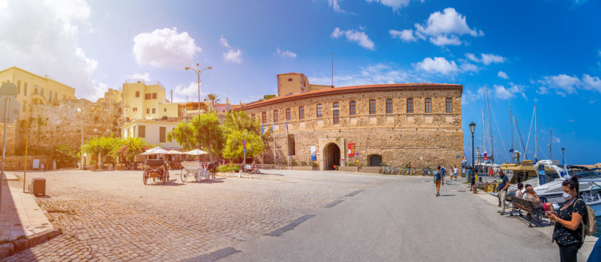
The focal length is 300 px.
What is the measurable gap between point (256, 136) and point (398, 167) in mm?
17502

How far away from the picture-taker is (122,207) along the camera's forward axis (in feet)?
32.4

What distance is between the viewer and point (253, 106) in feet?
162

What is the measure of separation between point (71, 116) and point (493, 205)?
68.0 m

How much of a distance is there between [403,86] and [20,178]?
38228mm

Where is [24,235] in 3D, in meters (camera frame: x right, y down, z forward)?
(-5.28, 2.00, 5.84)

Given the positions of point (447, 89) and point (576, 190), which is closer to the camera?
point (576, 190)

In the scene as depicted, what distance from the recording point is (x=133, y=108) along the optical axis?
2534 inches

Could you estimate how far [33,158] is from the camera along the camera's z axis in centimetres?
4369

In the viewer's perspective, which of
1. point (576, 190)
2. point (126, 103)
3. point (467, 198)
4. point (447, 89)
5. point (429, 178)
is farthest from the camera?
point (126, 103)

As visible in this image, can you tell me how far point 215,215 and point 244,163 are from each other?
20.8 metres

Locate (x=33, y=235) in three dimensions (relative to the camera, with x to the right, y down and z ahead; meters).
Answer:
(-5.08, 2.00, 5.79)

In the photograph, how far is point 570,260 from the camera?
168 inches

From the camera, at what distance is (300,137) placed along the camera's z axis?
1682 inches

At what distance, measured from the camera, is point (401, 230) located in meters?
7.23

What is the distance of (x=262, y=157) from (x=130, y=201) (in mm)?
35306

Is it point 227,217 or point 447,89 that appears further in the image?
point 447,89

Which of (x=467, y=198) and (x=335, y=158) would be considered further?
(x=335, y=158)

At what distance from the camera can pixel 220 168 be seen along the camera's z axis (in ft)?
98.0

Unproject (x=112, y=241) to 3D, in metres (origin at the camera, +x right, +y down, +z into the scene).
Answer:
(-3.70, 2.19, 6.01)

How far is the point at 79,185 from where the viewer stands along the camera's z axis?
18031mm

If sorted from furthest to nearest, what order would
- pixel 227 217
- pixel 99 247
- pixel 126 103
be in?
pixel 126 103 → pixel 227 217 → pixel 99 247

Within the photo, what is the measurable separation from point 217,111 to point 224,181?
52150 millimetres
